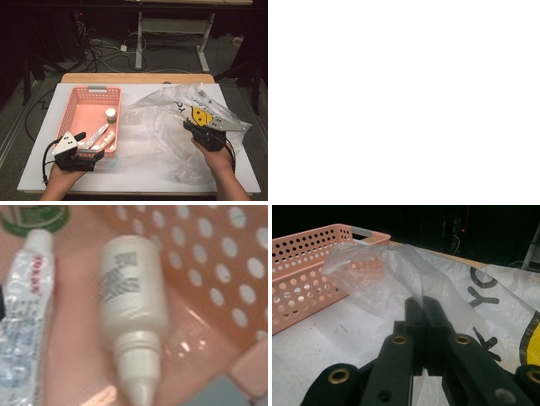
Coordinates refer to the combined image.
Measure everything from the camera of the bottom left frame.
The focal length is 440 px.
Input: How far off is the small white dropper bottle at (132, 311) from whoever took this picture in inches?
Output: Roughly 7.2 inches.
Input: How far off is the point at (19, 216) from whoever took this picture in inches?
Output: Roughly 9.6 inches.
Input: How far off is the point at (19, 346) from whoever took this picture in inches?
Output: Roughly 7.6 inches.
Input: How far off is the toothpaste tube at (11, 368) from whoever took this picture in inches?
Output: Roughly 7.4 inches.
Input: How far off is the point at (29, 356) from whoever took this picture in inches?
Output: Roughly 7.5 inches.
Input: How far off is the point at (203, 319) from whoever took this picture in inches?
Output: Roughly 8.5 inches.
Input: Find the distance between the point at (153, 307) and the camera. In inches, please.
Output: The camera is 7.3 inches from the point at (153, 307).
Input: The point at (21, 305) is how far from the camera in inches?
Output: About 8.0 inches from the camera.
